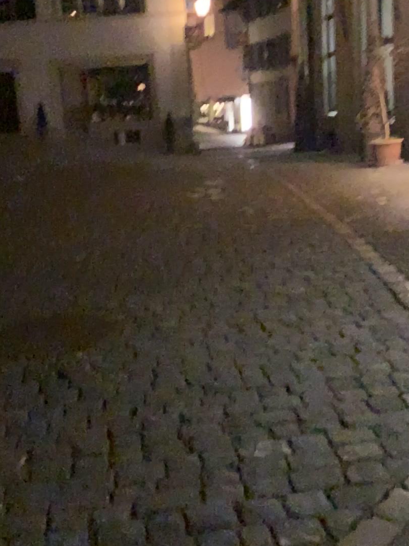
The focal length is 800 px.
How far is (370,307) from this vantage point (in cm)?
461

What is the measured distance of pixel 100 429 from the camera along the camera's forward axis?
10.9ft

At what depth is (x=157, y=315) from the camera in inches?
187

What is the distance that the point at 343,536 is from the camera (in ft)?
8.04

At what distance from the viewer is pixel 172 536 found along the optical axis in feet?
8.32

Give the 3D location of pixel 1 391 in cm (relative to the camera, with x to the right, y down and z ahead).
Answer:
(-95, 55, 377)

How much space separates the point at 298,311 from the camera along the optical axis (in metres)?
4.66

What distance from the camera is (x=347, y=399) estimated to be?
3.43 meters

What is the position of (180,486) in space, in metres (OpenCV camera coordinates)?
(-0.08, 0.75, 2.83)

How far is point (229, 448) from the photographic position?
3.08 meters

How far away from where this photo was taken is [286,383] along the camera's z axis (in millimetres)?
3641
